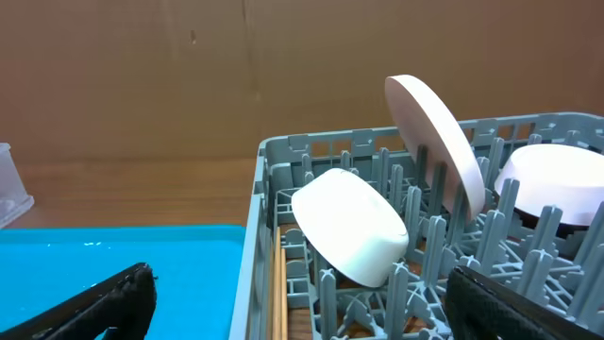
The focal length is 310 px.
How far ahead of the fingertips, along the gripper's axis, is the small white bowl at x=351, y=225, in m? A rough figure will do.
0.13 meters
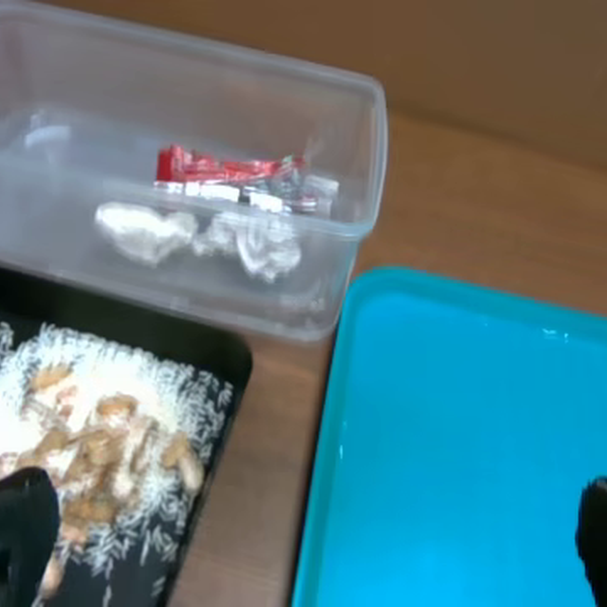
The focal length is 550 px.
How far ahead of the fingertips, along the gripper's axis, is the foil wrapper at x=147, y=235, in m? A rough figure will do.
0.29 meters
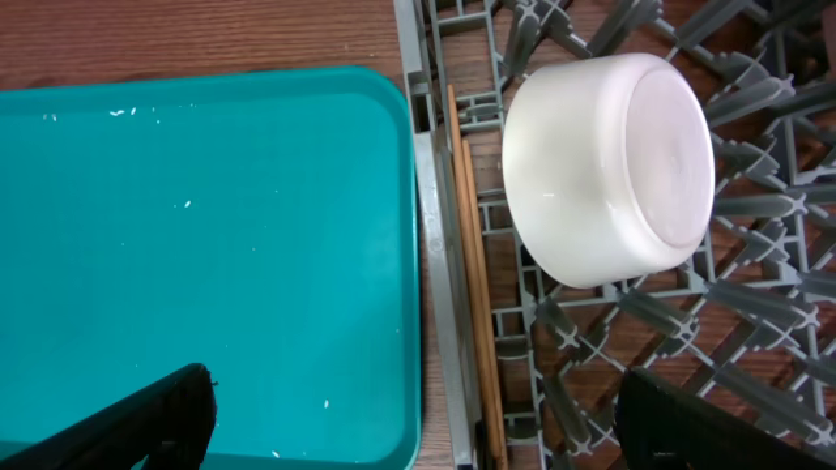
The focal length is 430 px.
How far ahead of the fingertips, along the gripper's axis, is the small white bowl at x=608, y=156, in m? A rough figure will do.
0.09 meters
